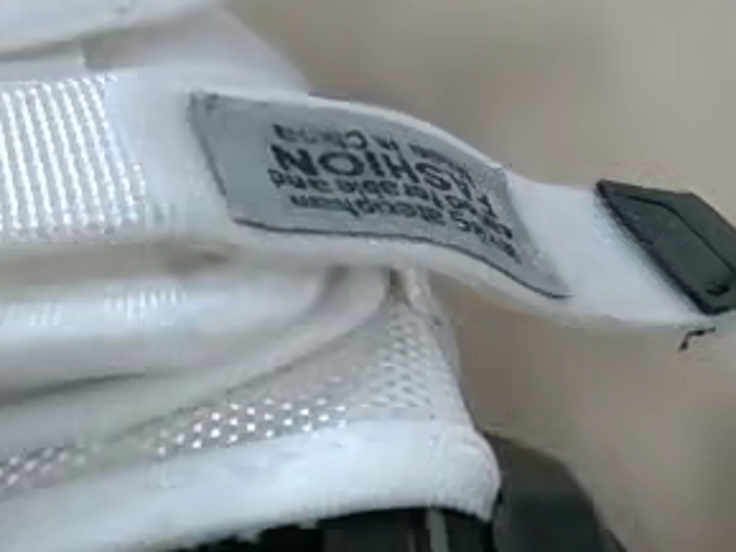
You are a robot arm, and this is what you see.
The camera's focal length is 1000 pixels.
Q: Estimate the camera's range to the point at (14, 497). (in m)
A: Close to 0.066 metres.
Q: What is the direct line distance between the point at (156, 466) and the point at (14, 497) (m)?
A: Somewhere around 0.010 metres.
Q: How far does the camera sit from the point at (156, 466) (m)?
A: Approximately 0.067 metres.
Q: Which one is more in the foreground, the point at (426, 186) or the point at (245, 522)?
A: It looks like the point at (245, 522) is nearer.
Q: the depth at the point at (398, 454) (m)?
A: I'd estimate 0.067 metres.
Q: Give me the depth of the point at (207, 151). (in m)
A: Close to 0.073 metres.
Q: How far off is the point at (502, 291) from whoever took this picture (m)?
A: Its depth is about 0.083 metres.
